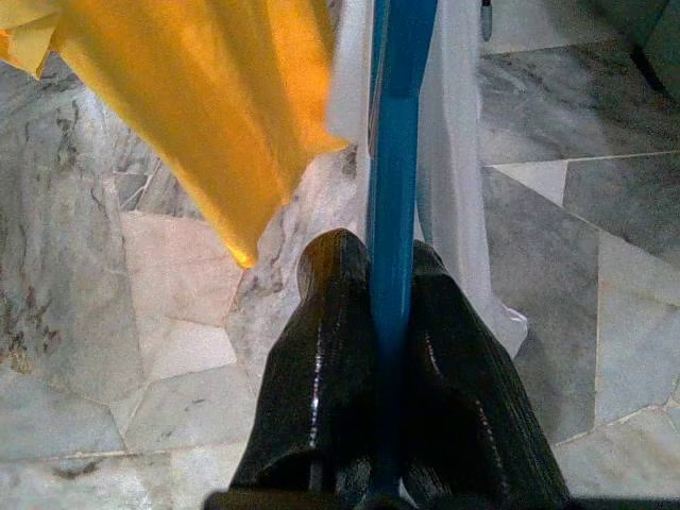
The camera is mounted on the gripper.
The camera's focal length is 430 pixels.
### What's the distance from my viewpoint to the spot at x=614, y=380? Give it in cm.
64.7

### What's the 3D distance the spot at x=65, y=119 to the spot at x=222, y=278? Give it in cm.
69.8

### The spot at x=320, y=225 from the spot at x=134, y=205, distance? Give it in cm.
43.4

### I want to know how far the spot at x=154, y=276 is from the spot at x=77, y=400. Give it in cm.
25.8

